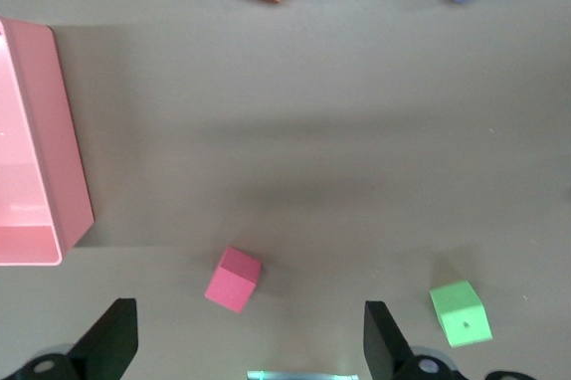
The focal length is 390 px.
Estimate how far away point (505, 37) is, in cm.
48.6
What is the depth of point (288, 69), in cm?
51.9
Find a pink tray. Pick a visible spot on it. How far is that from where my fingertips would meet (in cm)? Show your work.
Where the fingertips would meet: pixel (252, 309), depth ≈ 16.4 cm
Pink tray: pixel (22, 201), depth ≈ 60.3 cm
Forward = object depth − fingertip depth = 60.3 − 16.4 = 43.9 cm
Right of the fingertips ≈ -39.1 cm
Down from the fingertips ≈ -0.2 cm
Straight-line distance = √(forward² + right² + down²) = √(43.9² + (-39.1)² + (-0.2)²) = 58.8 cm
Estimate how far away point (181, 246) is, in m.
0.61
